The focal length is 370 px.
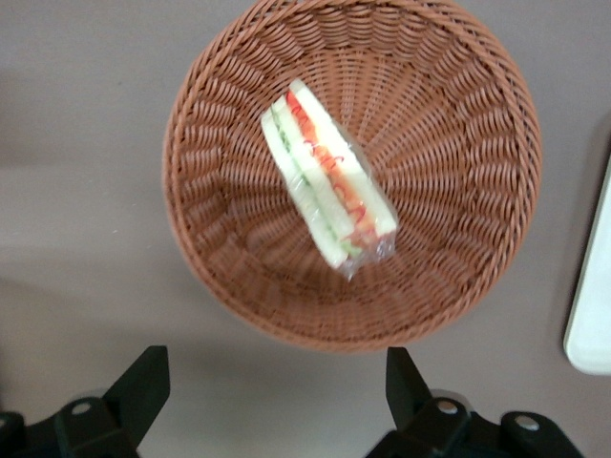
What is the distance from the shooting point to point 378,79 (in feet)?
0.983

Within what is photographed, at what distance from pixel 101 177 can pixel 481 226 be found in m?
0.349

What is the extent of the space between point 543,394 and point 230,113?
0.433 metres

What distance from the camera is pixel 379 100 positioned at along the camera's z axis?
0.997 ft

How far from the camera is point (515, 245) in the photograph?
29.4 centimetres

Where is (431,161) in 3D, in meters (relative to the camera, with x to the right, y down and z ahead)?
(0.105, -0.062, 0.316)

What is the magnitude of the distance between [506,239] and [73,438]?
298mm

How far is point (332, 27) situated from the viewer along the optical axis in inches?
10.66

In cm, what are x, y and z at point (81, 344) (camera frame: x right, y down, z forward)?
(-25.2, 12.3, 40.9)

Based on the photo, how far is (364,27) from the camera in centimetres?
27.0

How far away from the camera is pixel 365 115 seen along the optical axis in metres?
0.307

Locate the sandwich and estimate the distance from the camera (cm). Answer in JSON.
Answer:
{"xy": [327, 178], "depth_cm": 23.9}

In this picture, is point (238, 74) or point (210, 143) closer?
point (238, 74)

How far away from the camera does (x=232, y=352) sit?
1.322 feet

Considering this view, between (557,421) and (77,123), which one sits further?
(557,421)

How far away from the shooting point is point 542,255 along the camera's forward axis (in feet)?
1.156

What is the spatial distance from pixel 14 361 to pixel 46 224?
0.582 feet
